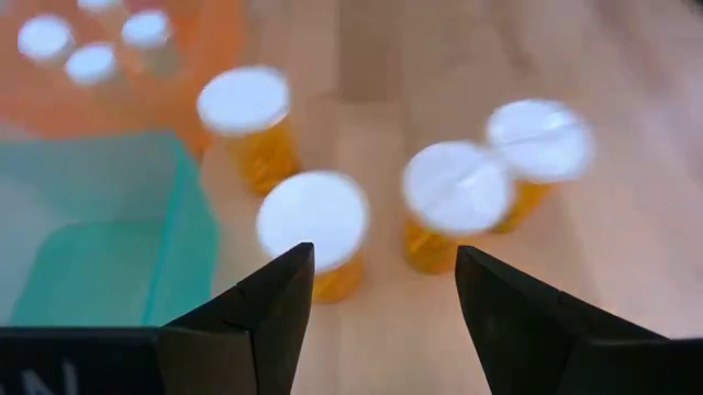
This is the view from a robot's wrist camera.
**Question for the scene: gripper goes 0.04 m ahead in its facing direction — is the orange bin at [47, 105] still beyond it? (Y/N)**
Y

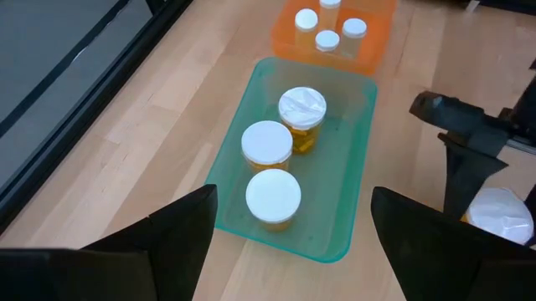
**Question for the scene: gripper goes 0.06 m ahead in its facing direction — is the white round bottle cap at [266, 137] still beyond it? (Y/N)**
Y

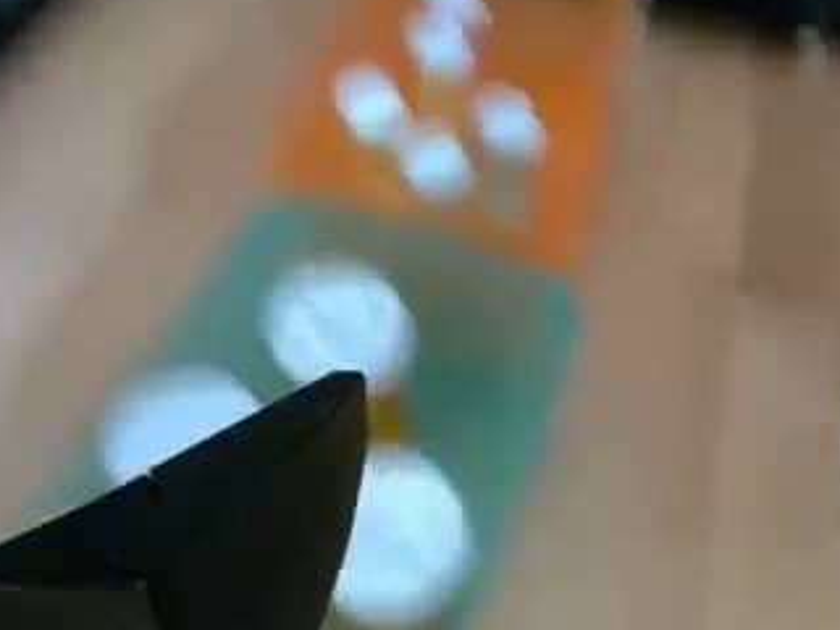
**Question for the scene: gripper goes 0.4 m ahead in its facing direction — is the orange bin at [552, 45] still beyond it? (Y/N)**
N

